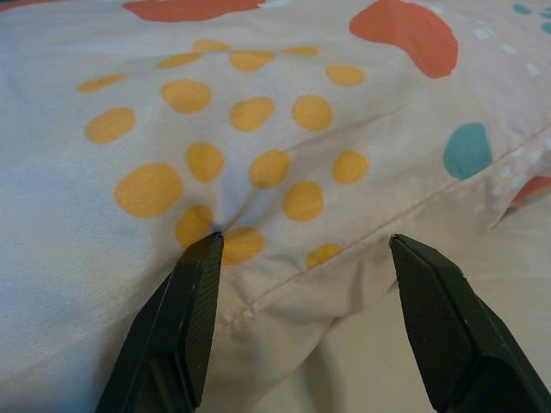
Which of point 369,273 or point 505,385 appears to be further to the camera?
point 369,273

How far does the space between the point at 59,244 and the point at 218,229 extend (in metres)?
0.04

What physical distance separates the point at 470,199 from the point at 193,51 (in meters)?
0.13

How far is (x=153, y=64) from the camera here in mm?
111

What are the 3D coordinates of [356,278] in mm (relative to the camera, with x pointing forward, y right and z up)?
(135, 32, -30)

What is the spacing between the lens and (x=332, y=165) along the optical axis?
120 millimetres

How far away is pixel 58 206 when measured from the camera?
0.09 metres

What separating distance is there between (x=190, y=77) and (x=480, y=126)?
12.8 centimetres

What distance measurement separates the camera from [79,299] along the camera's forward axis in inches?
3.28

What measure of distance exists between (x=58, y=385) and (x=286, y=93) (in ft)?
0.33

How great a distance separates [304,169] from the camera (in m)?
0.11

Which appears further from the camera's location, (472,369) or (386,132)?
(386,132)

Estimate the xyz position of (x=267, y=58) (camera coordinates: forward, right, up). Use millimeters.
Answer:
(117, -2, 48)

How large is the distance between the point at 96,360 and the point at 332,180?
86mm

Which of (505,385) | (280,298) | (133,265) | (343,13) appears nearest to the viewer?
(505,385)

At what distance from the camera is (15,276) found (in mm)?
80

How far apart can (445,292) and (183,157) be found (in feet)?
0.25

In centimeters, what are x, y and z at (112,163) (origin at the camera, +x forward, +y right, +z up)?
(9.1, -4.2, 1.0)

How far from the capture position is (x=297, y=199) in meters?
0.12

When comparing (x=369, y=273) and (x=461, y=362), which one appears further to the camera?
(x=369, y=273)

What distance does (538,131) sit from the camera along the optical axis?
0.17m

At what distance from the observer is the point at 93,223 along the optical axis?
88mm

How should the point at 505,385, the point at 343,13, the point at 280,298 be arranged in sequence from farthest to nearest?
the point at 343,13 > the point at 280,298 > the point at 505,385
